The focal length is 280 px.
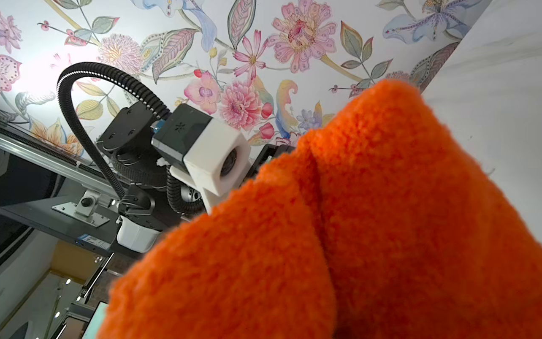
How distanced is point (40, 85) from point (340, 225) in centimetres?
87.0

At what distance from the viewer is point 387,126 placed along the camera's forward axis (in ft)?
0.22

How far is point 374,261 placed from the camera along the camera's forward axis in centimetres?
6.9

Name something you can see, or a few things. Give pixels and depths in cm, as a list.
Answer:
- bunched orange cloth (398, 266): 6.9 cm

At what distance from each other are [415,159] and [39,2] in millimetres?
827

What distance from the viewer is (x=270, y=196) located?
6.6 cm

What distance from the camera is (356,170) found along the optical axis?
0.07m

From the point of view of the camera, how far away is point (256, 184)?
70mm

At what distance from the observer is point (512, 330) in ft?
0.22

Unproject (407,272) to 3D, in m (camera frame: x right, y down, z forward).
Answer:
(0.034, 0.024, 0.070)

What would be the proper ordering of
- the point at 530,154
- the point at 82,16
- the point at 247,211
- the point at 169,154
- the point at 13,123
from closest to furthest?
the point at 247,211 < the point at 169,154 < the point at 530,154 < the point at 82,16 < the point at 13,123

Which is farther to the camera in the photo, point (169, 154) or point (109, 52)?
point (109, 52)

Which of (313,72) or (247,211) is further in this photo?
(313,72)

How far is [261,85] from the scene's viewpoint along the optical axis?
0.69m

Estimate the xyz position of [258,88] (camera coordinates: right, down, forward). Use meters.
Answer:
(-0.028, -0.187, 0.691)

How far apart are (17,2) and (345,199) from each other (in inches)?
33.29

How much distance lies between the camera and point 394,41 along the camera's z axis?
626 mm
